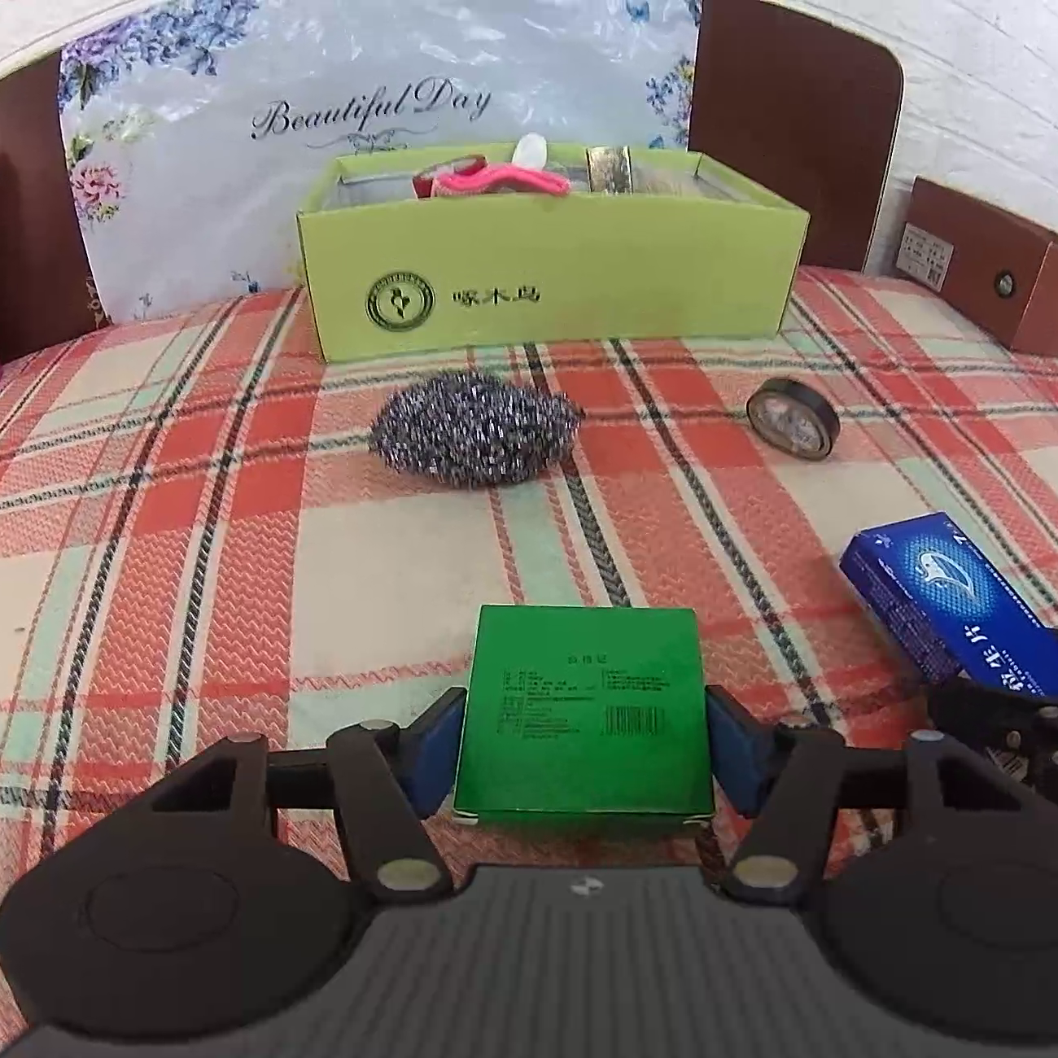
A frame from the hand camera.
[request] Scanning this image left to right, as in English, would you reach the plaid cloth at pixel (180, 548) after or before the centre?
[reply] before
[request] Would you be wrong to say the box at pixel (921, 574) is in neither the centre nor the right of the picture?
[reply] yes
